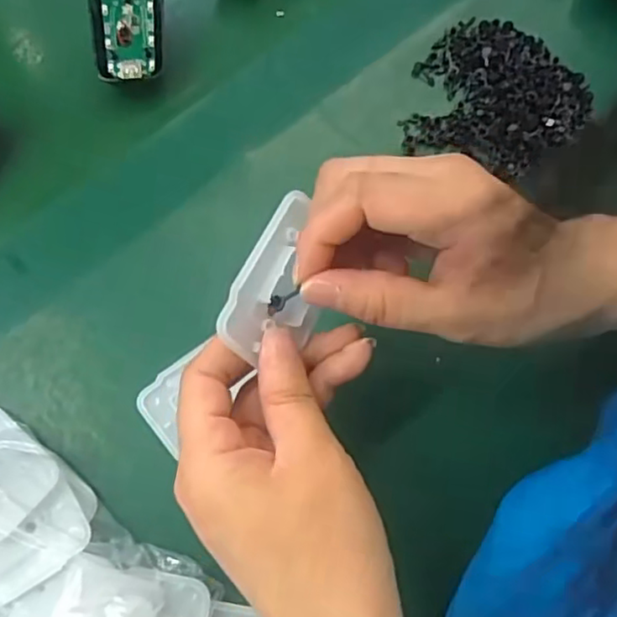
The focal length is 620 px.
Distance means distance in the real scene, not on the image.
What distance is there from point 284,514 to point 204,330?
16.1 cm

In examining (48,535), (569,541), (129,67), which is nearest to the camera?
(569,541)

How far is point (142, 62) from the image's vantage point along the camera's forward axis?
36.4 centimetres

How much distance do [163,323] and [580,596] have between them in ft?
0.723

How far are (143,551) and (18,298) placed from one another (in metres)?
0.148

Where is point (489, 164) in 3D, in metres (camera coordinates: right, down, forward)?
(0.108, -0.088, 0.380)

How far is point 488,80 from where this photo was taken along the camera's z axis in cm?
39.0

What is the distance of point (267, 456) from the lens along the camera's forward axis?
0.213m

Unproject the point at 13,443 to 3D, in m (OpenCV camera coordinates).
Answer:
(-0.136, 0.062, 0.276)

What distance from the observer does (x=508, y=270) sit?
224 mm

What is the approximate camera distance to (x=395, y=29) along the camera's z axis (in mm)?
464

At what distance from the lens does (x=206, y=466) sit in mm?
199

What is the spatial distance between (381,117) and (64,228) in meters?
0.205

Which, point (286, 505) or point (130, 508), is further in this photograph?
point (130, 508)

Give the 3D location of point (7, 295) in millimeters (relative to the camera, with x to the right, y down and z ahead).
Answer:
(-164, -7, 322)

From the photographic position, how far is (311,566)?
0.185m

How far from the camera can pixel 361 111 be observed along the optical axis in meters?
0.387

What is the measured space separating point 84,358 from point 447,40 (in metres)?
0.301

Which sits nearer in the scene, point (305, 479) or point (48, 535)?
point (305, 479)

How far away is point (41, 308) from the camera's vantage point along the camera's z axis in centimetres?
32.4

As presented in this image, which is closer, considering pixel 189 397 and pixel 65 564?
pixel 189 397

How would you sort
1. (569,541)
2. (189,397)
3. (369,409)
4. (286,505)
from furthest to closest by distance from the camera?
(369,409)
(569,541)
(189,397)
(286,505)

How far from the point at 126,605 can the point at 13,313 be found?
0.159 meters
